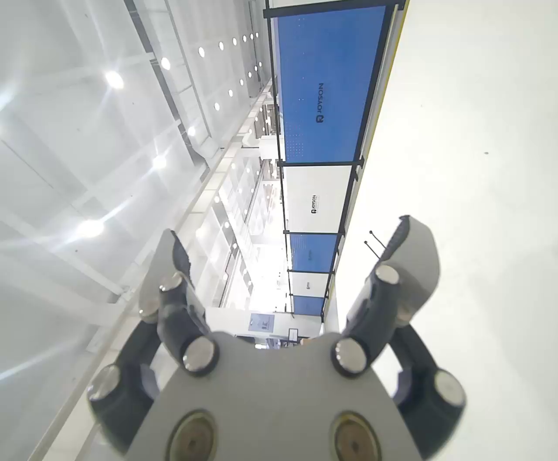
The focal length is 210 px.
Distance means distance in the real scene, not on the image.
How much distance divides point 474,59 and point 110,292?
4.954m

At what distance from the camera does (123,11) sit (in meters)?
2.652

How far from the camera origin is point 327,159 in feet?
8.410

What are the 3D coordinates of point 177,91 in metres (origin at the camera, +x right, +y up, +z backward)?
(-1.862, 2.329, -3.473)

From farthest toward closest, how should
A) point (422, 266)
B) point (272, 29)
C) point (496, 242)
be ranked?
point (272, 29), point (496, 242), point (422, 266)

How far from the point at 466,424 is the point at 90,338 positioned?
504.2cm

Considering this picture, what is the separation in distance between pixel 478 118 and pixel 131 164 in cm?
374.8

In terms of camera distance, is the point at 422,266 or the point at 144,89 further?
the point at 144,89

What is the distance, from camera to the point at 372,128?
2.170 m

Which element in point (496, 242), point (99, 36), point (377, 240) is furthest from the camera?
point (99, 36)

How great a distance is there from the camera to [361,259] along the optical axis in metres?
0.514

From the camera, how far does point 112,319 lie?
142.67 inches

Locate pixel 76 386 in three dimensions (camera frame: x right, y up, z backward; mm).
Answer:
(-3363, -2699, -3119)

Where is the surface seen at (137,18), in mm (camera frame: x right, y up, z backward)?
(-2117, 2954, -2804)

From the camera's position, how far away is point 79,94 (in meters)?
2.232

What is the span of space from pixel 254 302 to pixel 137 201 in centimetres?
428.2

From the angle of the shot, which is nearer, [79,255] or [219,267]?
[79,255]

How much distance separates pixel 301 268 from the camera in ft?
14.090

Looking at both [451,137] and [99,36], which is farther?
[99,36]

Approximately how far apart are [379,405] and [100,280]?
4.404m

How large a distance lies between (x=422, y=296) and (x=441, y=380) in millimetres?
26

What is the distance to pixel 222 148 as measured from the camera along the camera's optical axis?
514.6 centimetres

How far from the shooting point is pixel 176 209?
157.07 inches
